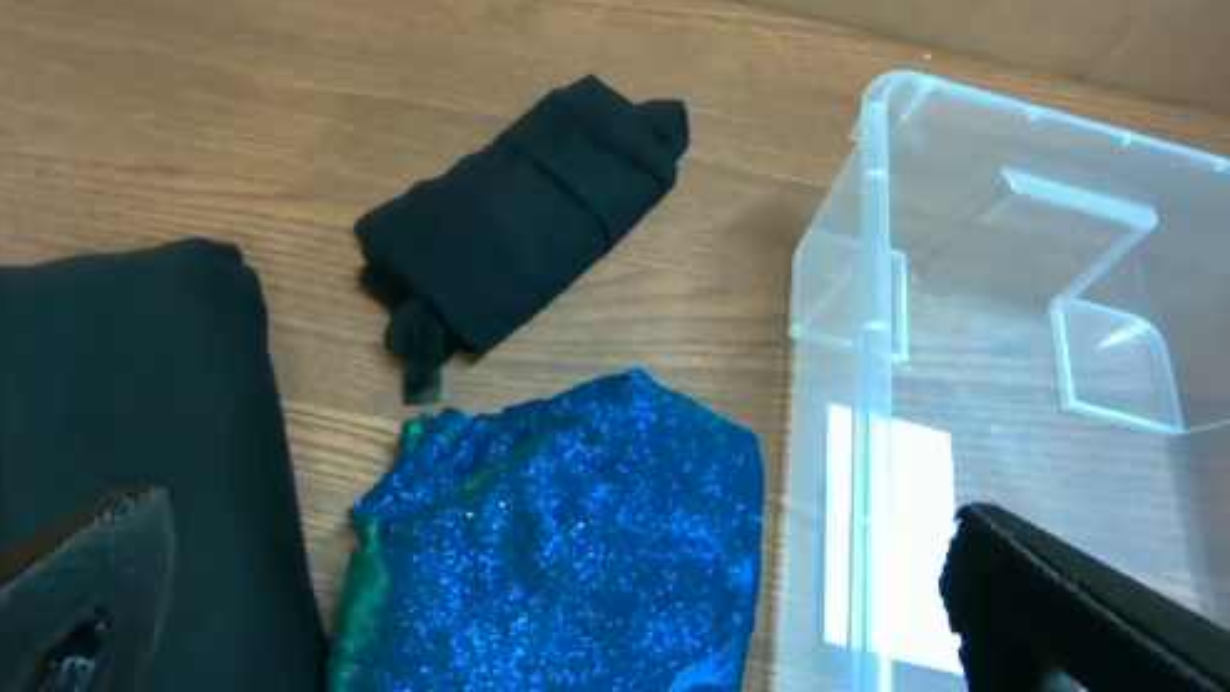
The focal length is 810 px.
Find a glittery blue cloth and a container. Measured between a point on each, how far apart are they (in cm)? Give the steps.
Glittery blue cloth: pixel (561, 516), depth ≈ 33.5 cm
Container: pixel (1069, 285), depth ≈ 48.5 cm
Offset in the image plane ≈ 32.0 cm
Depth offset = 48.5 - 33.5 = 15.0 cm
Total distance = √(offset in the image plane² + depth offset²) = √(32.0² + 15.0²) = 35.3 cm
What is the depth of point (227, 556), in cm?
32.0
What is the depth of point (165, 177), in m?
0.466
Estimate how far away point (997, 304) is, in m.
0.510
